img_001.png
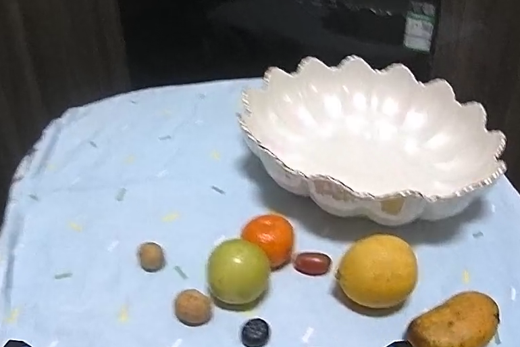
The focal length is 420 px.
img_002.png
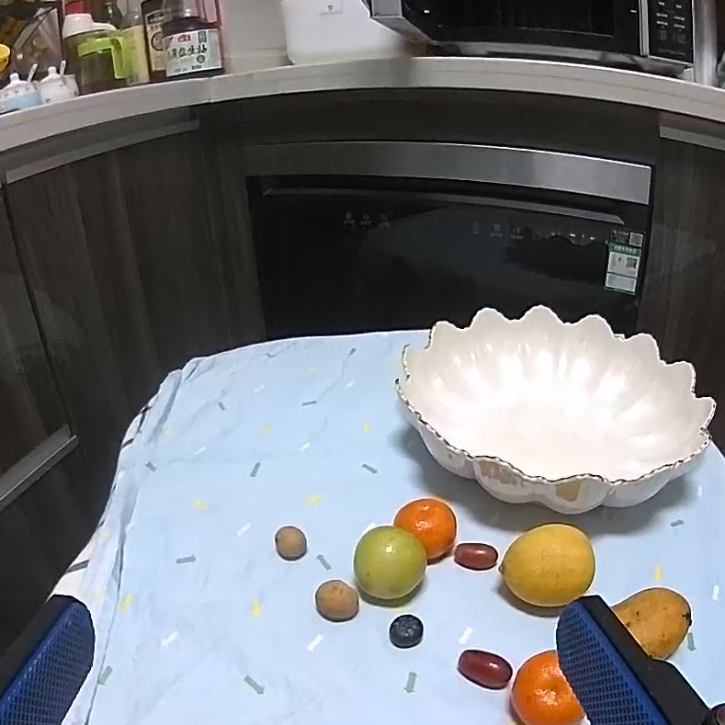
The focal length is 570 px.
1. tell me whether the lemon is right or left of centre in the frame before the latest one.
right
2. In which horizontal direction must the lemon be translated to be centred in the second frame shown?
left
